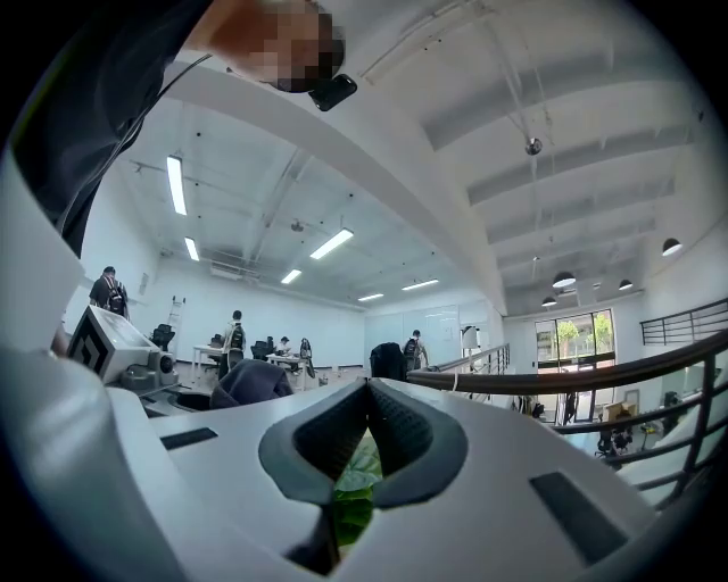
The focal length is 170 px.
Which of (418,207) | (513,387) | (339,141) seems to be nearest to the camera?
(513,387)

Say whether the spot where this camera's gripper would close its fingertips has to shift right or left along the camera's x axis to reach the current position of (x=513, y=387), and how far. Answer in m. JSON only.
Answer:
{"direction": "right", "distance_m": 0.602}

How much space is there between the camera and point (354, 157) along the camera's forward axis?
2.682ft

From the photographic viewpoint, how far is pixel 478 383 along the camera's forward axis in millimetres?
636

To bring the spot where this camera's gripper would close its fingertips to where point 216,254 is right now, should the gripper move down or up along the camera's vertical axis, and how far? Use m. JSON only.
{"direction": "up", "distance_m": 1.123}

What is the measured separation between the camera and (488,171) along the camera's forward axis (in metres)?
2.047

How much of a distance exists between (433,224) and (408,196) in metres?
0.393

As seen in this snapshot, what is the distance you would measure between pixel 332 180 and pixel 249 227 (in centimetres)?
213.3

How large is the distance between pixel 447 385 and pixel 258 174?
3220mm

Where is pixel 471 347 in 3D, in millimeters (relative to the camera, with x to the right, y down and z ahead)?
(488, 255, 717)

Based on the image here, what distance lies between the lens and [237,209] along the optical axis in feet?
8.452

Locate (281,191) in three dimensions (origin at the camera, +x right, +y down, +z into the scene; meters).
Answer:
(-1.353, -1.597, 2.291)

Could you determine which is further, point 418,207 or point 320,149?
point 418,207

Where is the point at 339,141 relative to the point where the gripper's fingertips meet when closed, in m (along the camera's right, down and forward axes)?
(-0.142, -0.853, 0.615)

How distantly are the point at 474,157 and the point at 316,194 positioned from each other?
8.486 ft

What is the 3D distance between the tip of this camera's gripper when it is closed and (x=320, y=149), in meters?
1.095

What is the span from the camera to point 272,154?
5.609ft

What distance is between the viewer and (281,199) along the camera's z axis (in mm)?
2445

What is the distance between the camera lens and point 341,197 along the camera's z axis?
2763 mm

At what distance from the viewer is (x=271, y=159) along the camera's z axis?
1.787 m

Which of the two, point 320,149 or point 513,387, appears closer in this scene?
point 513,387

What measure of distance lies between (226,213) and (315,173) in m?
1.997

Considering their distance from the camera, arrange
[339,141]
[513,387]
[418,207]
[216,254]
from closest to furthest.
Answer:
[513,387] < [339,141] < [418,207] < [216,254]

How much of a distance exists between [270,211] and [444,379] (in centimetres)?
345.8

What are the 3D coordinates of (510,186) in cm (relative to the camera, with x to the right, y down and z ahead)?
(241.6, -181.0, 213.1)

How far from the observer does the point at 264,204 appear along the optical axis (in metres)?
2.541
